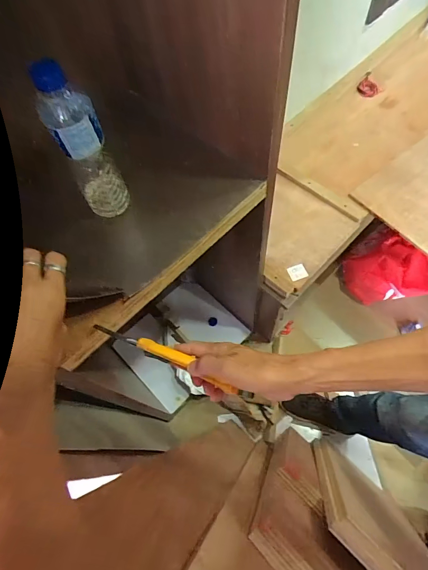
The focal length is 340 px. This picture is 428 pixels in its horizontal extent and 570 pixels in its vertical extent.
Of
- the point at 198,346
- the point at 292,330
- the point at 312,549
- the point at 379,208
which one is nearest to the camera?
the point at 198,346

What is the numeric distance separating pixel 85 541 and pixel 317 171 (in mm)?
1126

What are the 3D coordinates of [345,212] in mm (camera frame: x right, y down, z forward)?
(398, -218, 1017)

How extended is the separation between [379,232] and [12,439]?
1.363 metres

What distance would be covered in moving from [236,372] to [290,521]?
1.074 feet

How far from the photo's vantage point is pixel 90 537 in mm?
171

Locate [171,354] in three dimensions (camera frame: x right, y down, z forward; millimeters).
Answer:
(-52, 86, 415)

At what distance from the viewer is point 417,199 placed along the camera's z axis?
102.1 centimetres

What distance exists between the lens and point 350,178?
1.084m

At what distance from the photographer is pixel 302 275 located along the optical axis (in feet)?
3.052

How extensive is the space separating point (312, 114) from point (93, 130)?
3.166 ft

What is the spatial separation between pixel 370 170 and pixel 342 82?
381 millimetres

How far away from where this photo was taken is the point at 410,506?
108.0cm

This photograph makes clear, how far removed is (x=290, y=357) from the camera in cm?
35.7

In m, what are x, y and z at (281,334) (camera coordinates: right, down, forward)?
(0.261, 0.190, 1.294)

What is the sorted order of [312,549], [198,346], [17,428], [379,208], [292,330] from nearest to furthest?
[17,428] → [198,346] → [312,549] → [379,208] → [292,330]

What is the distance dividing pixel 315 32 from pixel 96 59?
0.920 m

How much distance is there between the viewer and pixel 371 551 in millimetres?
495

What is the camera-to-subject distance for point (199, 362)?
15.42 inches

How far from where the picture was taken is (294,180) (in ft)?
3.499

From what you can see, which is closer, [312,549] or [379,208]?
[312,549]

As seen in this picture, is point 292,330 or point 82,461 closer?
point 82,461

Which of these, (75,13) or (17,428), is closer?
(17,428)
